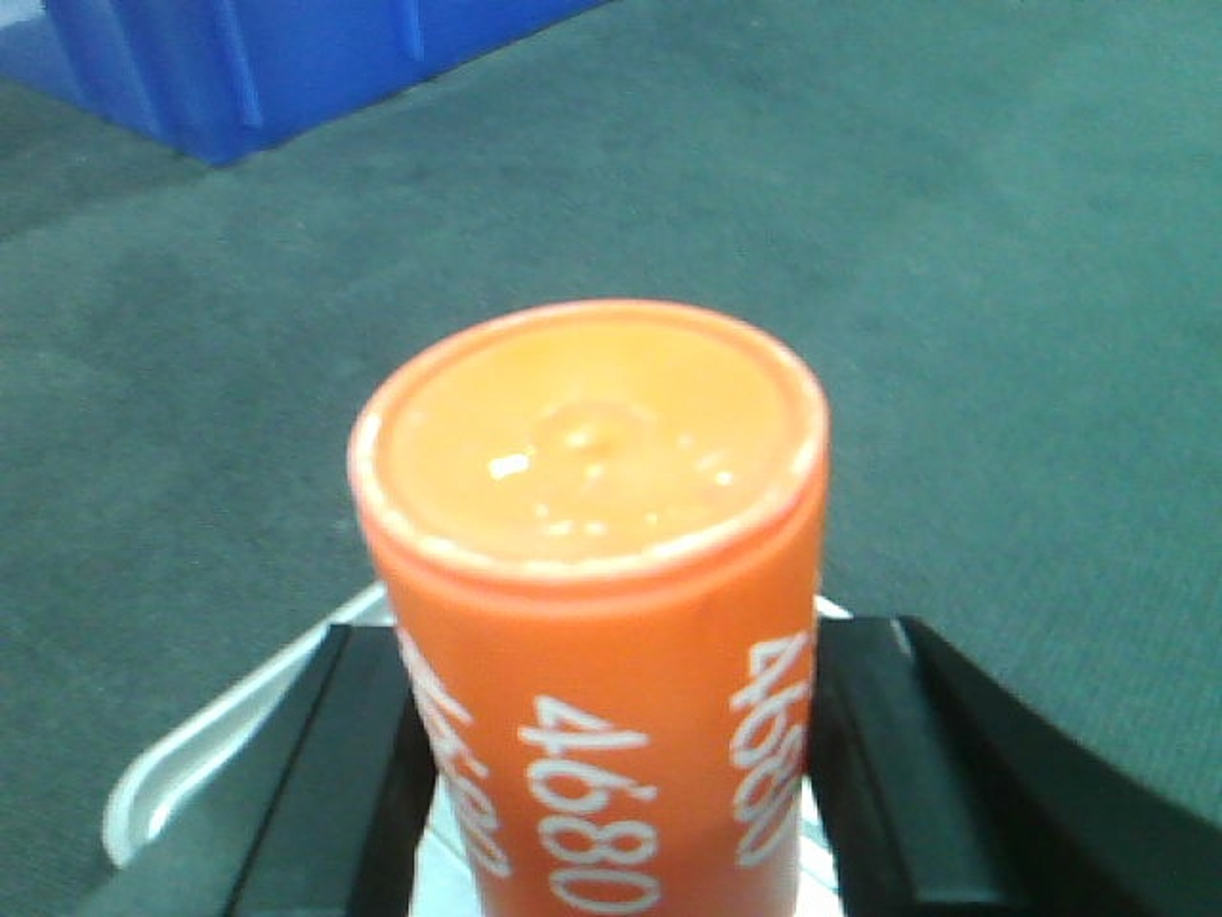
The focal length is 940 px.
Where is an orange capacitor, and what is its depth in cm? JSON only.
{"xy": [592, 574], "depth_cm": 6.9}
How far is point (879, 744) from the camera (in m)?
0.091
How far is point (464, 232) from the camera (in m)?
0.382
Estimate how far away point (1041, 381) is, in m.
0.304
